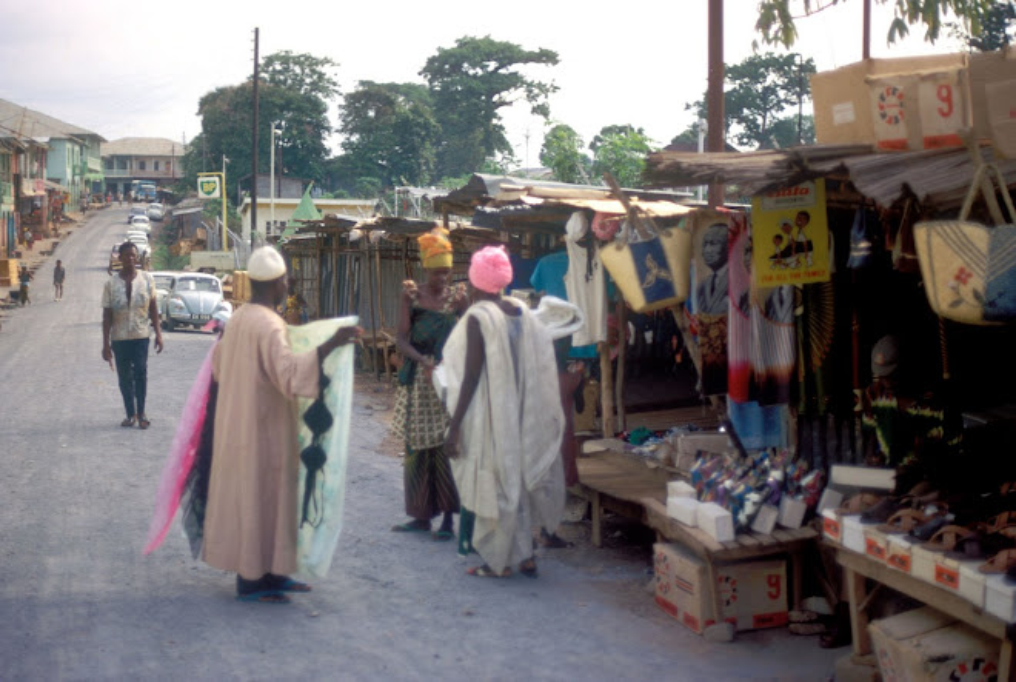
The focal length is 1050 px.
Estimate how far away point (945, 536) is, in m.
4.191
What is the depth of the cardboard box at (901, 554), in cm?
438.3
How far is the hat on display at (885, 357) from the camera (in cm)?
557.0
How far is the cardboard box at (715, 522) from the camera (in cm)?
534.0
